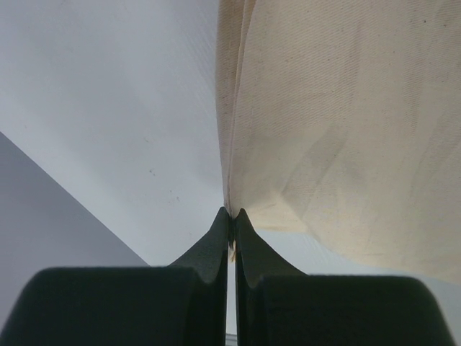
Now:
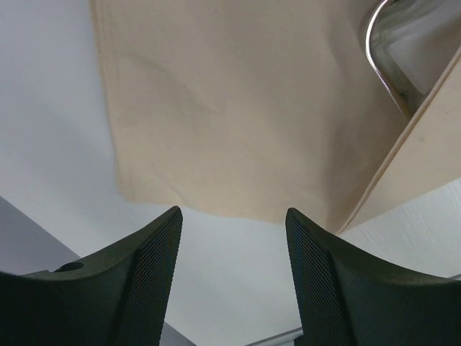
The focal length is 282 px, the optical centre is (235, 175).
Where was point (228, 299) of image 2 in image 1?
hidden
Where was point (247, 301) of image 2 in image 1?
hidden
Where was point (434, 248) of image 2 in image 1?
out of view
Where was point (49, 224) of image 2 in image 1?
[44, 159]
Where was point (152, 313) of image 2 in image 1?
on the gripper
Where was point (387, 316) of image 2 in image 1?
on the gripper
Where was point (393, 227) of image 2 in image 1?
out of view
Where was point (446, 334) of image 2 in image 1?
on the gripper
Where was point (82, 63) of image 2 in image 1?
out of view
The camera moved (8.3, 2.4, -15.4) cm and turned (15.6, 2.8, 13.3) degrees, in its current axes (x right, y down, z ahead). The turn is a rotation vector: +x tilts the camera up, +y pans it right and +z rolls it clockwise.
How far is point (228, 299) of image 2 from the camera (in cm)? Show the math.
In image 1: hidden, so can't triangulate
Depth by eye ≈ 42.3 cm
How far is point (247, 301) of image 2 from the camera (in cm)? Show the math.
In image 1: hidden, so can't triangulate
Depth by eye ≈ 42.2 cm
